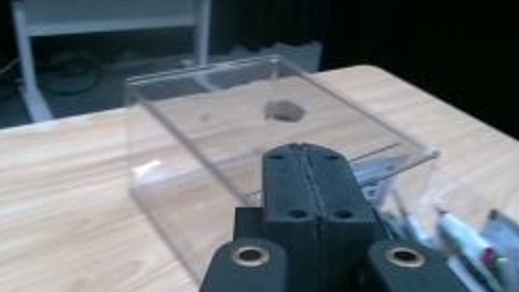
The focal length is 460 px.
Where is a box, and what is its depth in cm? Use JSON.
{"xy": [215, 113], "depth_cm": 42.7}
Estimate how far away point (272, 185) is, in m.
0.094
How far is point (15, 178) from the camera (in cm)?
41.5
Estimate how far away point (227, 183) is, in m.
0.268
